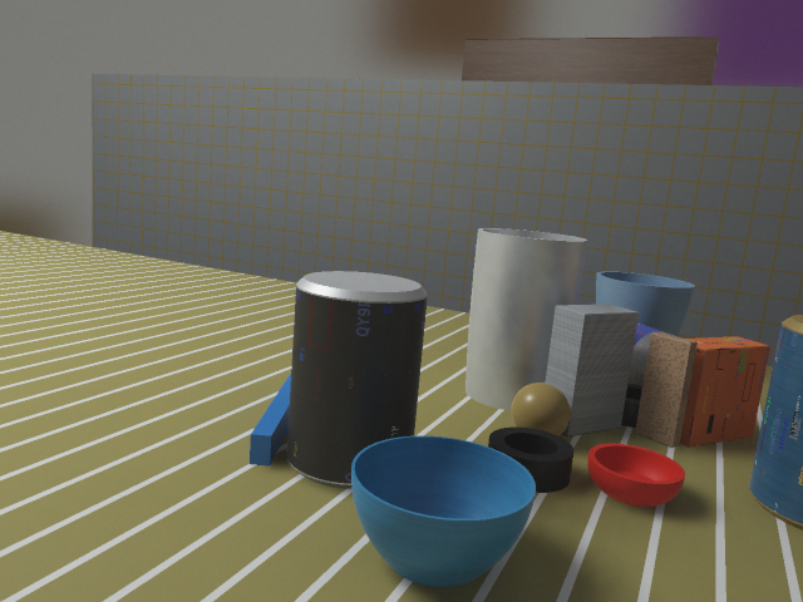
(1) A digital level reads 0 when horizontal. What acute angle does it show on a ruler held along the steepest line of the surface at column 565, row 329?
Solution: About 90 deg
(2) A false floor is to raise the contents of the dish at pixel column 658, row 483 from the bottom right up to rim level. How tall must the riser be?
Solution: About 1.4 centimetres
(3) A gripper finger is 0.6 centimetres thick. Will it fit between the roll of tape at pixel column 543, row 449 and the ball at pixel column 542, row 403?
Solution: Yes
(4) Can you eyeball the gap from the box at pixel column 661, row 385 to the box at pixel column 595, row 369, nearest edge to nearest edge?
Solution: About 1.1 centimetres
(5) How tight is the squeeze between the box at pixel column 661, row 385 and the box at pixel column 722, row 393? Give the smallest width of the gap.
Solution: About 0.4 centimetres
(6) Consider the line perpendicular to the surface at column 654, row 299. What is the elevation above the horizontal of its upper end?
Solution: About 6 deg
